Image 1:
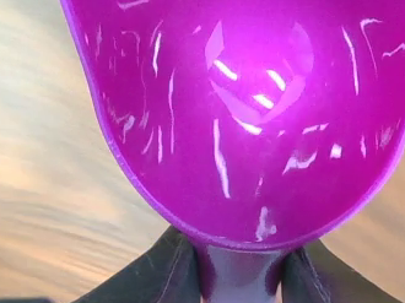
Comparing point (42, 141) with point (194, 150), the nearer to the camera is point (194, 150).
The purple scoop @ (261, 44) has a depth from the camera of 0.08 m.
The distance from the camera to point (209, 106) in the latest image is 0.09 m.
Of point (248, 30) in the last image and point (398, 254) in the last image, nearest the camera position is point (248, 30) in the last image.
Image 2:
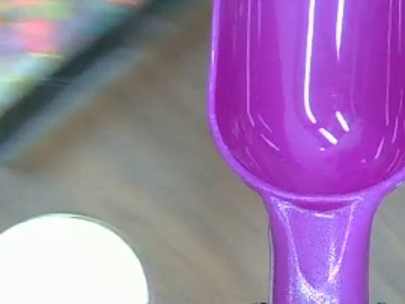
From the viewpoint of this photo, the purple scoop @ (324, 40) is 0.15 m away.
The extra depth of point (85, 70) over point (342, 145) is 0.20 m.
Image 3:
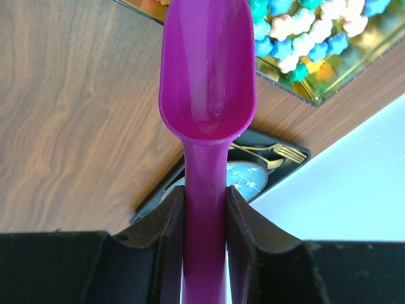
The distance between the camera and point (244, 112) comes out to 0.12 m.
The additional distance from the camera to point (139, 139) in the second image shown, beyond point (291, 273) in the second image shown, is 0.22 m.
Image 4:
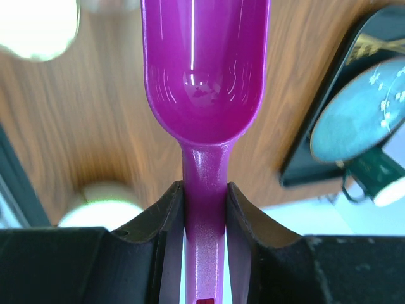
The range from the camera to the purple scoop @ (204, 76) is 0.12 m.
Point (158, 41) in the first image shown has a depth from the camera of 0.08 m.
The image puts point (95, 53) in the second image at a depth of 0.34 m.
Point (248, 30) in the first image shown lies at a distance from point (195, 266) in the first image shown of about 0.06 m.
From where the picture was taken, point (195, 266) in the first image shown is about 0.11 m away.
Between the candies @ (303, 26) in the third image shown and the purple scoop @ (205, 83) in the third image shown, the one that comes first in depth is the purple scoop.
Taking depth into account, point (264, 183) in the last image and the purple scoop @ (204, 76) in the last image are 0.43 m apart.
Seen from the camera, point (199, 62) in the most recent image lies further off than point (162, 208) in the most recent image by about 0.02 m.
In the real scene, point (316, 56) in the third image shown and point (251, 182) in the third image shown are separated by 0.29 m, point to point.
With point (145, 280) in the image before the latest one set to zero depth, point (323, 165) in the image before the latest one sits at 0.46 m.
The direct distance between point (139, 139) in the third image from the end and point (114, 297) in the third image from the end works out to 0.09 m.
